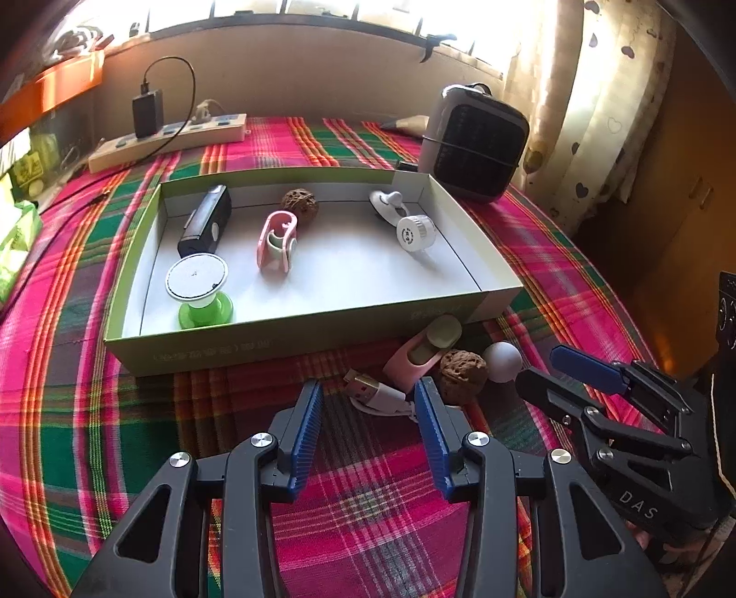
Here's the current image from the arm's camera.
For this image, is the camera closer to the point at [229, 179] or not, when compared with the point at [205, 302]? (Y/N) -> N
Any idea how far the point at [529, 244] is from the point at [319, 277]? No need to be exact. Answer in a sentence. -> In the real scene, the point at [529, 244] and the point at [319, 277] are separated by 10 inches, point to point.
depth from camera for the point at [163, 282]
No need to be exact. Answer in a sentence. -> The range from the camera to the point at [163, 282] is 6 inches.
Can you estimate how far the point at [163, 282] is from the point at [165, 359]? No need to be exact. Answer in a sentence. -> The Euclidean distance from the point at [165, 359] to the point at [163, 282] measures 3 inches.
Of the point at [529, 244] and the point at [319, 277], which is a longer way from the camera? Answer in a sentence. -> Of the point at [529, 244] and the point at [319, 277], the one sitting further away is the point at [529, 244].
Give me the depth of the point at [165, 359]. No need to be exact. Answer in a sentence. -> From the look of it, the point at [165, 359] is 4 inches from the camera.
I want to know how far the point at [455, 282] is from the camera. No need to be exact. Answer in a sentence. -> The distance from the camera to the point at [455, 282] is 8 inches.
